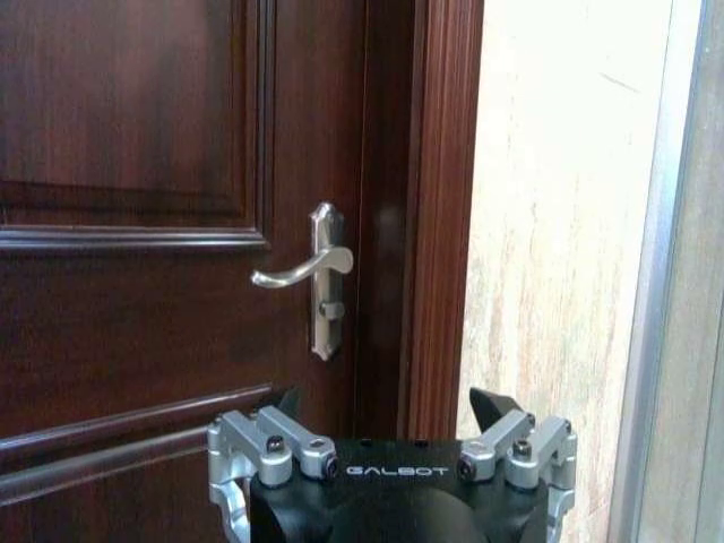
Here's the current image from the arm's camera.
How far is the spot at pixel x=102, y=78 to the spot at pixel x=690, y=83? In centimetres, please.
roughly 87.1 centimetres
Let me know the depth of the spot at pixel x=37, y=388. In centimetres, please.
roughly 32.5 centimetres
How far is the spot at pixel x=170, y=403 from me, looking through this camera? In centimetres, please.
roughly 38.0 centimetres
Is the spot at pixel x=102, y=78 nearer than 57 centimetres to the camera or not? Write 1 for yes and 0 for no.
1
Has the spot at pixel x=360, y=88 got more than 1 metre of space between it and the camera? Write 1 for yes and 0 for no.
0
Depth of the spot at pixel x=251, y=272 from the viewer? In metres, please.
roughly 0.411 metres
